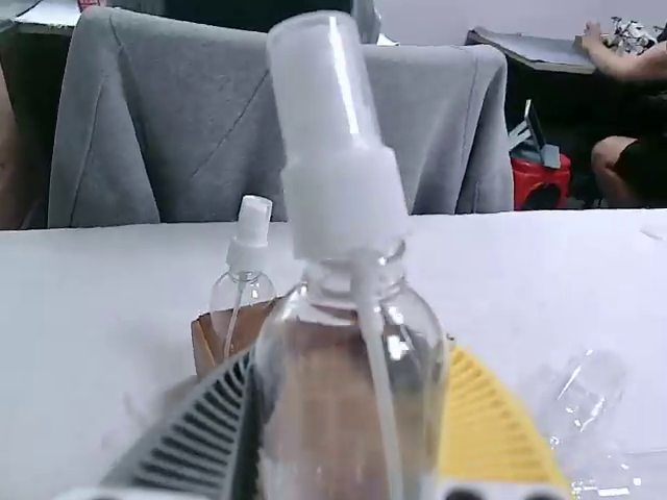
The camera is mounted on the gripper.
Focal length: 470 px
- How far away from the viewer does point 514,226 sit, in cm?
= 51.8
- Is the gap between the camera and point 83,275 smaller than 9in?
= No.
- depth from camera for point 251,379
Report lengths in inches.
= 3.9
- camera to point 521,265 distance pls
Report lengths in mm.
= 464
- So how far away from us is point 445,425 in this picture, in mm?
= 87
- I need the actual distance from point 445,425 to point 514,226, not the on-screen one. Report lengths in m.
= 0.473
